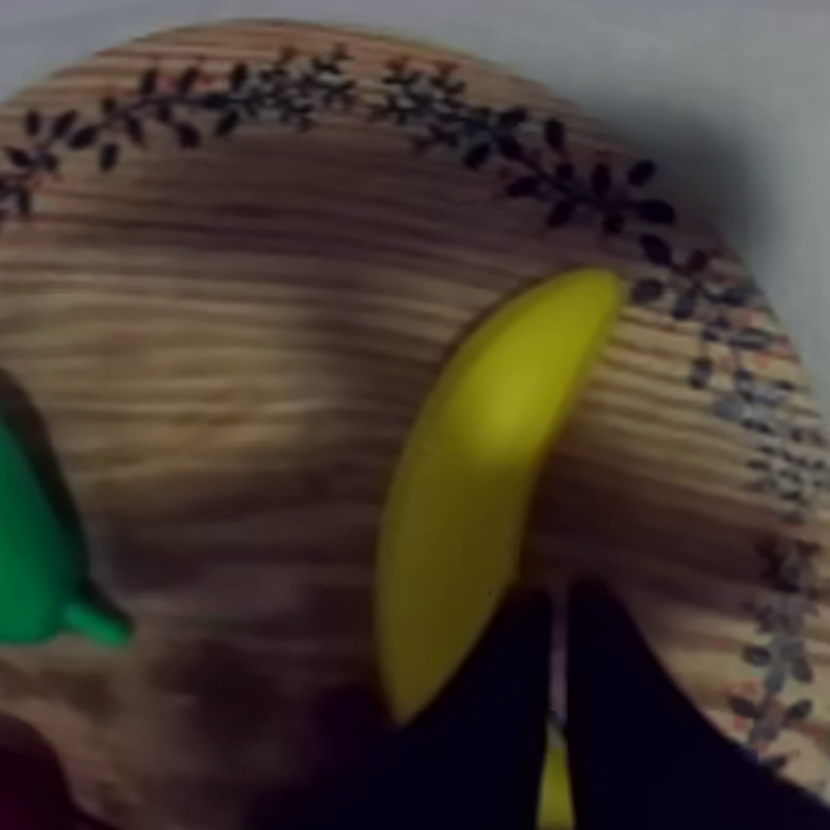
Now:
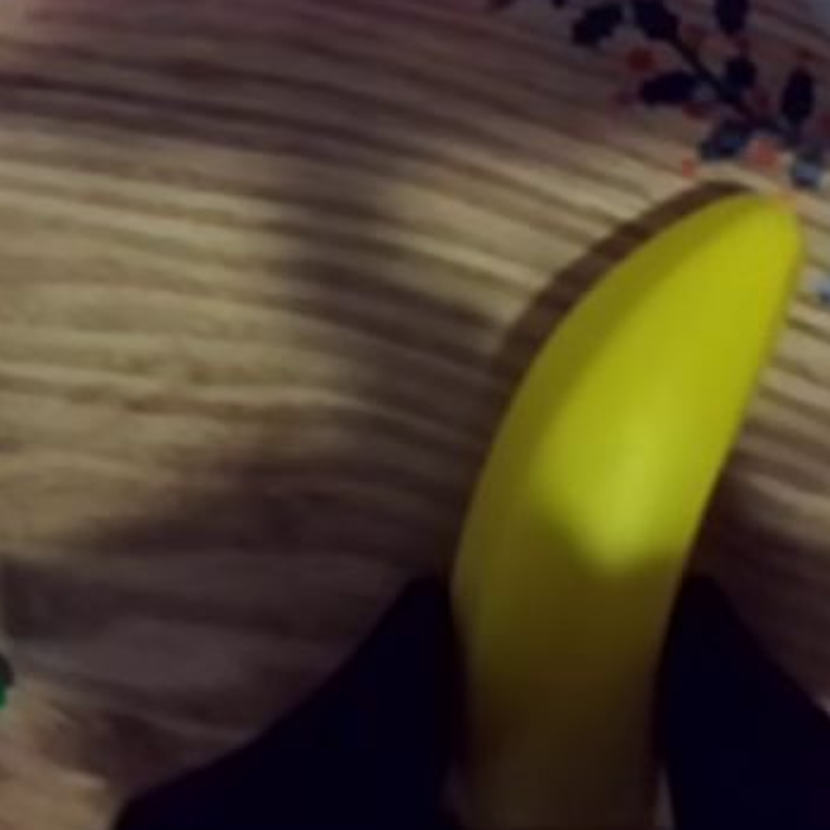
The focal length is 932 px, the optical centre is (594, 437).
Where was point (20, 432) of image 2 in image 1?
[139, 449]
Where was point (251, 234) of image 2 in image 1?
[287, 307]
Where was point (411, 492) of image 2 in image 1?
[397, 455]
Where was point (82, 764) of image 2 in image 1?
[183, 687]
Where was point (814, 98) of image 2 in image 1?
[611, 178]
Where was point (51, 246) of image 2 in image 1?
[157, 326]
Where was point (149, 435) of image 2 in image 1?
[228, 439]
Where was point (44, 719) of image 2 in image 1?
[155, 656]
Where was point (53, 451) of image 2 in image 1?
[163, 459]
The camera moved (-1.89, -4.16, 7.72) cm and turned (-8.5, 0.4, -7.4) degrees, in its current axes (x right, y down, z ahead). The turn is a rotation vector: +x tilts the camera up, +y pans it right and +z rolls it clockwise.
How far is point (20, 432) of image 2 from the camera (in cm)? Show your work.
Match in image 1: (139, 449)
Lens distortion: too large to triangulate
Depth ≈ 12.9 cm
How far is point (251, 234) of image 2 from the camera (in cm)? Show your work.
Match in image 1: (287, 307)
Lens distortion: too large to triangulate
Depth ≈ 12.5 cm
